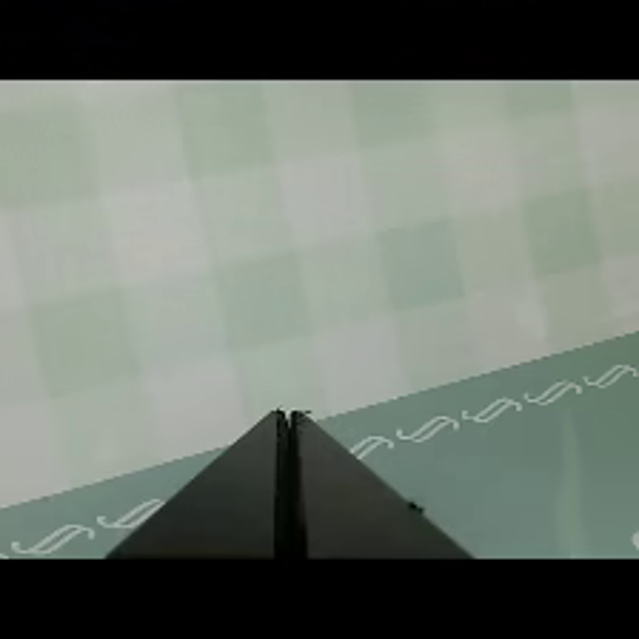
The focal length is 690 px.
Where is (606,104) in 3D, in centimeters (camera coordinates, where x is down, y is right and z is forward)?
(-11.4, 15.4, 34.3)

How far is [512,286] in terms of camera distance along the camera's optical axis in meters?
0.334

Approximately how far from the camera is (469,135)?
32.6 cm

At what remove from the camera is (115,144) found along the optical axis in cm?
28.6

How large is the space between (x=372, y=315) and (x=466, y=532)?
11.6cm

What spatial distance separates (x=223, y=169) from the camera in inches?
11.72

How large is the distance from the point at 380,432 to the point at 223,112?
0.160m

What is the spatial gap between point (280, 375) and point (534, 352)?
129 millimetres

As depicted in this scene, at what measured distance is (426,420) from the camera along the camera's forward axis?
0.326 metres

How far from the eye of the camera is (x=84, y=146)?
28.3 centimetres

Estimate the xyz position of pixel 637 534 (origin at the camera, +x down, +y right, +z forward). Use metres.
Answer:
(0.106, 0.177, 0.356)

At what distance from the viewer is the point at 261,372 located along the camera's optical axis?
30.5cm

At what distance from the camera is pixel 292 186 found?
30.6cm

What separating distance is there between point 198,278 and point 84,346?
0.056m

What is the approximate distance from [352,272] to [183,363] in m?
0.086

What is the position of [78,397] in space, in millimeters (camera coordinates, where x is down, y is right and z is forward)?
(28, -92, 286)

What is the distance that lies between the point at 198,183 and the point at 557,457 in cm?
22.1

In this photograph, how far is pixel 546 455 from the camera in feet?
1.124
